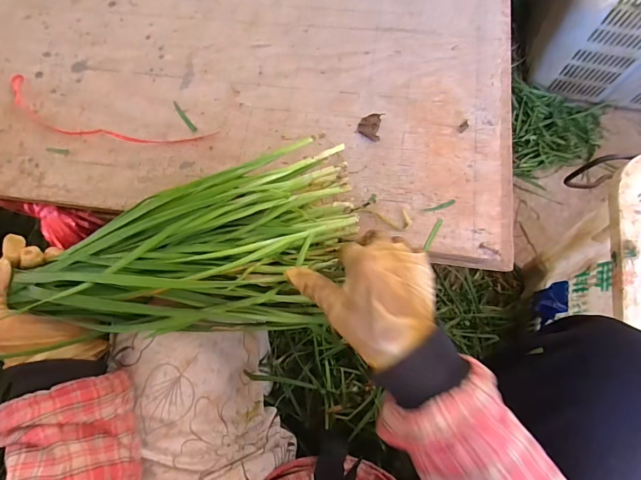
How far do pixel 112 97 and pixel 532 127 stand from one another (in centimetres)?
85.3

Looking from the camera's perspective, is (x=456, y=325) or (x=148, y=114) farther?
(x=456, y=325)

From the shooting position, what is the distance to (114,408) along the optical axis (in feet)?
1.062

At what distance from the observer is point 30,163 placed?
474 mm

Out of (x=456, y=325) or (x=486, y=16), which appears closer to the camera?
(x=486, y=16)

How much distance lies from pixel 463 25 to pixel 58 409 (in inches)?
24.67

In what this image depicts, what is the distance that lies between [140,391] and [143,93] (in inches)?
14.75

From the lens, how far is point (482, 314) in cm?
73.7

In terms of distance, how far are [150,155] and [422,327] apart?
1.257 feet

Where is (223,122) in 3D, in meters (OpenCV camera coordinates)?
(-0.124, -0.150, 0.484)

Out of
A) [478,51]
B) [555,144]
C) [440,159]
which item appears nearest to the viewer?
[440,159]

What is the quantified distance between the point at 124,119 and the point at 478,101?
1.483 ft

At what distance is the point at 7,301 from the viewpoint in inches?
12.74

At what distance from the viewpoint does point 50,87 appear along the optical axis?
51.6 centimetres

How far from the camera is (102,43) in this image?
0.540m

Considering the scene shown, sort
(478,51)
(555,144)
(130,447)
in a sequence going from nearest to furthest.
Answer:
(130,447), (478,51), (555,144)

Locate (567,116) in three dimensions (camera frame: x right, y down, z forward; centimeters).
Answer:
(57.5, -28.8, 88.3)

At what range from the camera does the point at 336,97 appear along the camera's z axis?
1.604 ft

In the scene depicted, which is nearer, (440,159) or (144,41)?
(440,159)

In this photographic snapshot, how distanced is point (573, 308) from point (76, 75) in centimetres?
77.4

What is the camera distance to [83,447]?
0.298 meters

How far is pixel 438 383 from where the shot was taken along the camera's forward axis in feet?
0.820

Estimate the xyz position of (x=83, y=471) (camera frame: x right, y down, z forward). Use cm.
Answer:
(-17.9, 17.5, 28.7)
